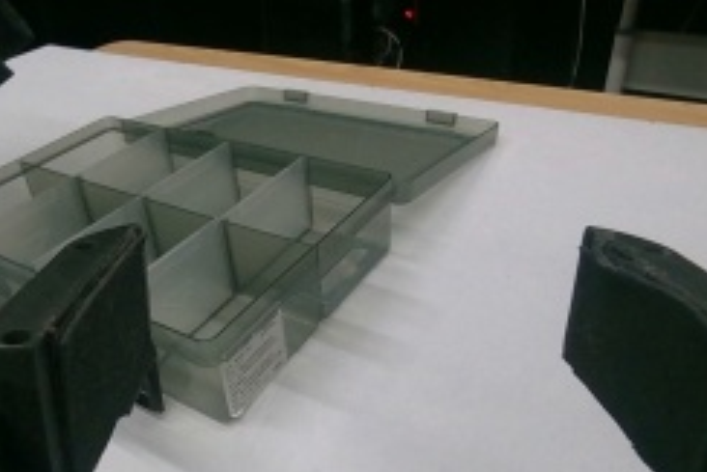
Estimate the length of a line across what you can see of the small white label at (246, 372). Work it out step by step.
Physical span: about 3.4 cm
Edge pixels: (226, 399), (283, 326)
Span in the image = sqrt((283 - 226)^2 + (399 - 326)^2) = 93 px
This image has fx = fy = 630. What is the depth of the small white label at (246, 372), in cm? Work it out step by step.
Depth = focal length * physical span / span in the image = 630 * 3.4 / 93 = 23.0 cm
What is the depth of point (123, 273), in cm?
8.9
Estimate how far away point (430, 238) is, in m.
0.315
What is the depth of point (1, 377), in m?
0.068
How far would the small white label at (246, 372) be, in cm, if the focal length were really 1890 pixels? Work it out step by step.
Depth = focal length * physical span / span in the image = 1890 * 3.4 / 93 = 69.1 cm
